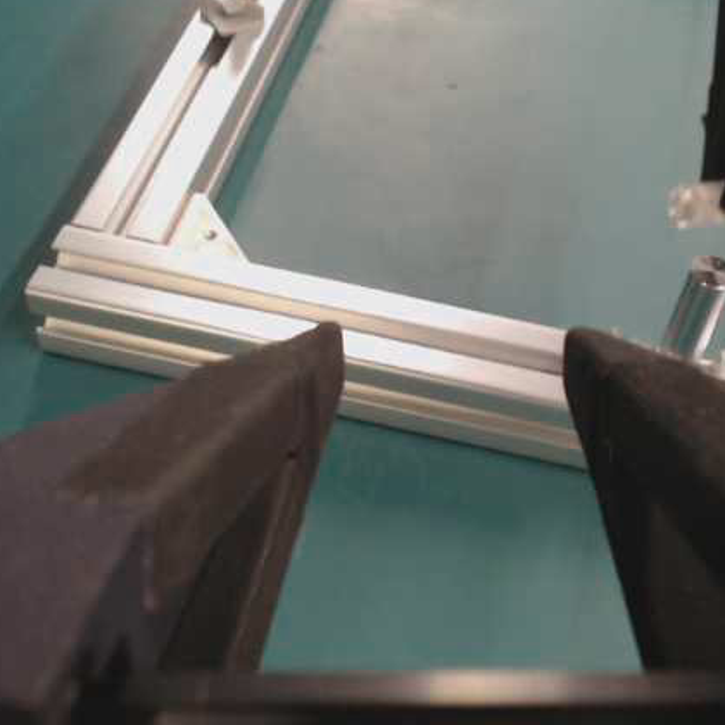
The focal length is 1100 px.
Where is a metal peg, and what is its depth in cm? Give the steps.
Pixel: (712, 277)
Edges: (679, 299), (719, 315)
Span in pixels = sqrt((719 - 679)^2 + (315 - 299)^2) = 43 px
Physical span: about 1.1 cm
Distance = focal length * physical span / span in pixels = 1100 * 1.1 / 43 = 28.1 cm
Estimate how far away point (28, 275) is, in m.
0.379
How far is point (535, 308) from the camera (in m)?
0.388
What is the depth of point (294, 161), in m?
0.426
